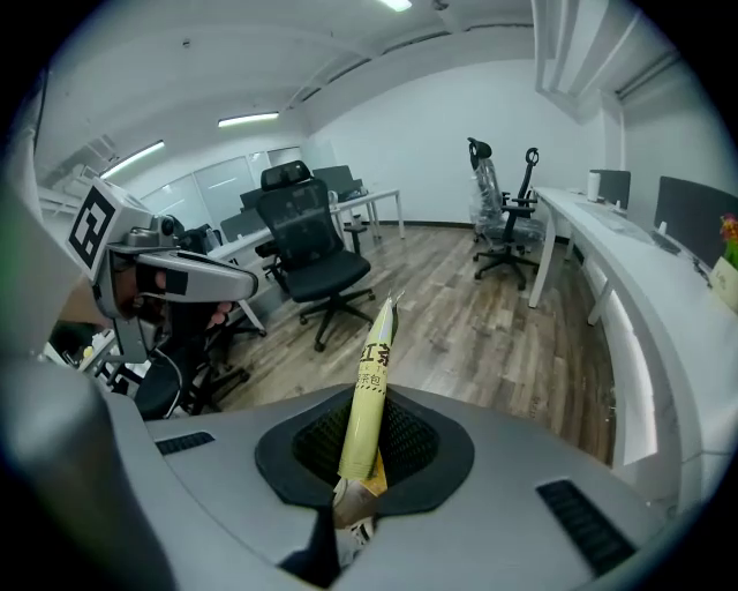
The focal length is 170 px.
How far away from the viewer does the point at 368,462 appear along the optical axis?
0.219 ft

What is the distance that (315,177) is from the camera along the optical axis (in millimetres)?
1663

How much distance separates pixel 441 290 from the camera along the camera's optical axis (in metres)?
1.39

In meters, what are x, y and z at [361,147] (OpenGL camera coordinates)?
(-0.159, 2.914, -2.722)

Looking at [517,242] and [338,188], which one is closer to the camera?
[517,242]

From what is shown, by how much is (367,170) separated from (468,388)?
374.4 centimetres

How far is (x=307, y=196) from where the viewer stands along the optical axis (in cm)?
109.5

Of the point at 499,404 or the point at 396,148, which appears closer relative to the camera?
the point at 499,404

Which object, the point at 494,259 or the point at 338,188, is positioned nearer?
the point at 494,259

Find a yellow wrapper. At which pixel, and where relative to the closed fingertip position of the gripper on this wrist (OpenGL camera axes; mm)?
(371,393), offset (8, 5, 23)

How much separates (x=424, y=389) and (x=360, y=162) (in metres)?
3.85

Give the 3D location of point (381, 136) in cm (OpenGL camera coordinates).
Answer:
(19.7, 283.3, -239.2)

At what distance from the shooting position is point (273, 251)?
2120 millimetres

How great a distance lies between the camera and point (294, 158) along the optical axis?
11.146 ft

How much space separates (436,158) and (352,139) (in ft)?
5.85

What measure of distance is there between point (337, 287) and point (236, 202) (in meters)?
3.69

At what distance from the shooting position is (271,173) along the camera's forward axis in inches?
37.73

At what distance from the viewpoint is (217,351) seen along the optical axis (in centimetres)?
119.6
